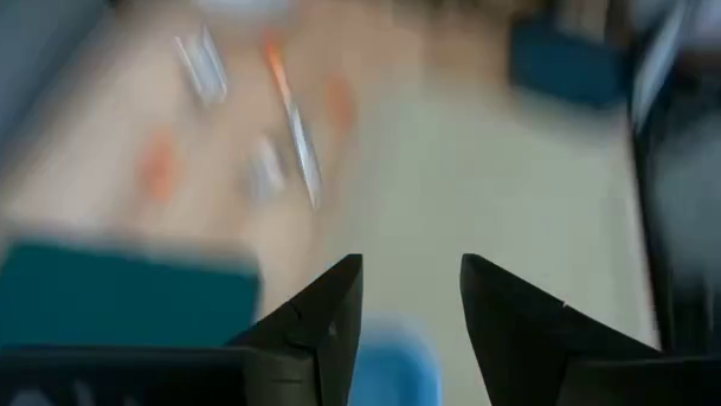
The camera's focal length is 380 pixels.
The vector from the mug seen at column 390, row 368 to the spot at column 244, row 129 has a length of 339 mm.
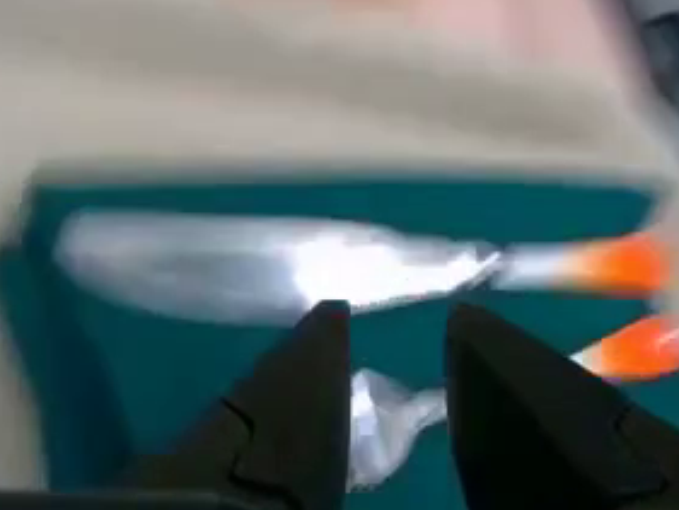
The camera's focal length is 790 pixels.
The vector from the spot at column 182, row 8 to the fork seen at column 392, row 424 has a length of 111 mm.
